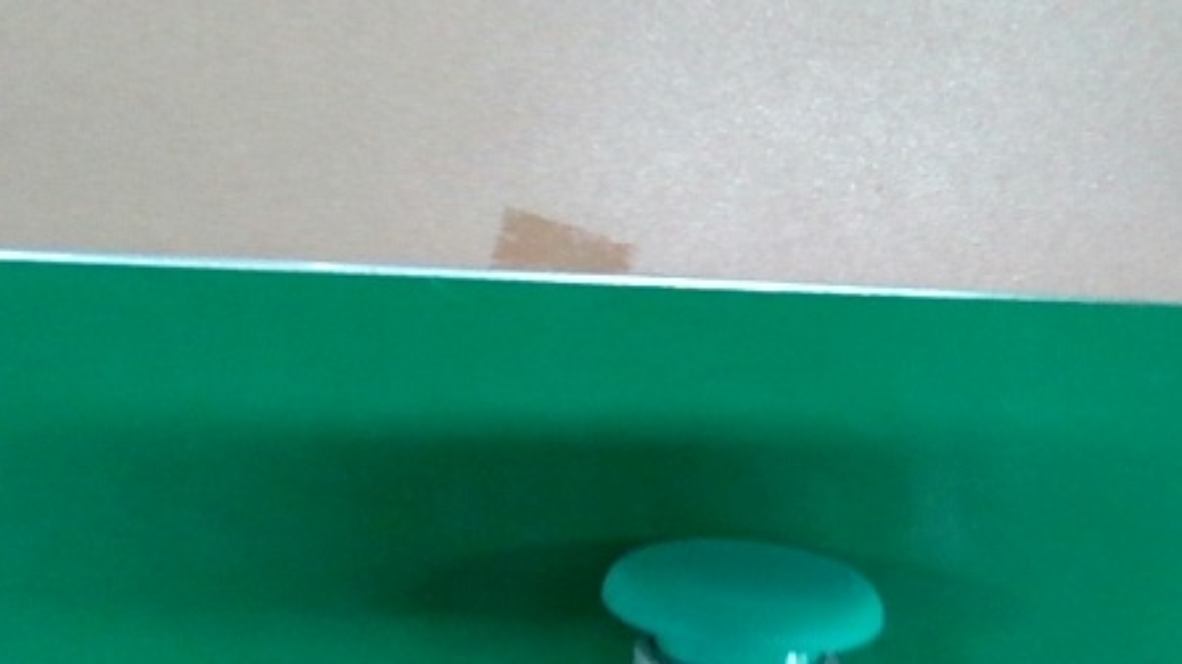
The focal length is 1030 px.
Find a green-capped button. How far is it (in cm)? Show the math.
Position in the image: (741, 615)
Edges: (612, 612), (881, 612)
Span in the image = 881 - 612 = 269 px
Physical span ≈ 3.7 cm
Depth = focal length · physical span / span in the image = 1030 · 3.7 / 269 = 14.2 cm
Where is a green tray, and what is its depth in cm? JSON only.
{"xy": [241, 543], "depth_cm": 15.5}
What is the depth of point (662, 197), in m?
0.220
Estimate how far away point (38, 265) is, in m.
0.149
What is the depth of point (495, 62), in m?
0.216
